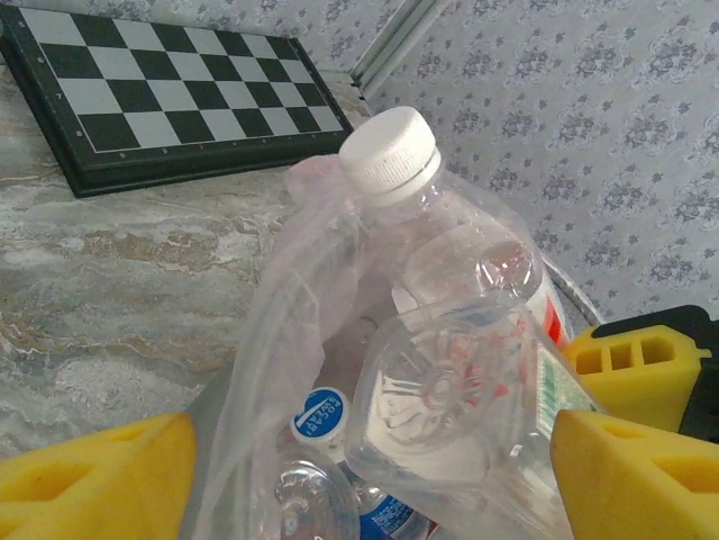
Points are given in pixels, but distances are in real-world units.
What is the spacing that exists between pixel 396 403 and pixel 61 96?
1.368ft

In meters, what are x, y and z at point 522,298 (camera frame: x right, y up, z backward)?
(0.055, -0.010, -0.154)

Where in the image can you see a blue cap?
[321,414]

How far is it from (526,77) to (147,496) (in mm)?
706

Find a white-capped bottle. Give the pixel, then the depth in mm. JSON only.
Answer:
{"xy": [389, 154], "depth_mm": 137}

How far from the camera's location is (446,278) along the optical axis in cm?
14.9

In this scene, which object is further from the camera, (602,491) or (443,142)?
(443,142)

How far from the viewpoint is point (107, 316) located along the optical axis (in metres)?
0.364

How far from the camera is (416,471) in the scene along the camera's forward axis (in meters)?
0.131

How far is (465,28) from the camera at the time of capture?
67.8 centimetres

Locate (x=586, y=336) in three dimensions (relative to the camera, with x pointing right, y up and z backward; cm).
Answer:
(9.1, -2.7, -18.0)

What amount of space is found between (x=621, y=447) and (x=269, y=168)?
527mm

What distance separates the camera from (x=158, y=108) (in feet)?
1.436

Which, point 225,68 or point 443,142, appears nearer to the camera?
point 225,68

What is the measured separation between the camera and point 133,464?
0.071 metres

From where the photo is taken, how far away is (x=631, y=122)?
1.872 feet

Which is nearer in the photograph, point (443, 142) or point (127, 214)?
point (127, 214)

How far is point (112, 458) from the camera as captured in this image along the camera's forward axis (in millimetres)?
71

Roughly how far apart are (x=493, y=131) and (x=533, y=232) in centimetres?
17.1

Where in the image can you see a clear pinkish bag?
(281, 326)
